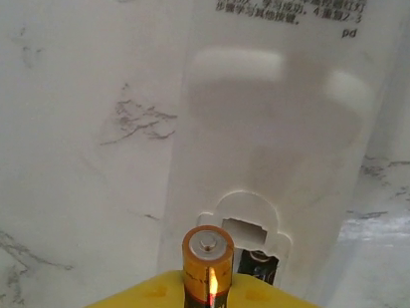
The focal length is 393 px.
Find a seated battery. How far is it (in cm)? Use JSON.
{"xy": [258, 266], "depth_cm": 10.7}
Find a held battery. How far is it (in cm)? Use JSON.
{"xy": [207, 306], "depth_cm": 8.5}
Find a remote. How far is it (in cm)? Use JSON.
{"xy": [302, 101], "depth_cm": 9.0}
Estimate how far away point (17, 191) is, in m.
0.146
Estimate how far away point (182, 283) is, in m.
0.084
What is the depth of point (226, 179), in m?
0.101
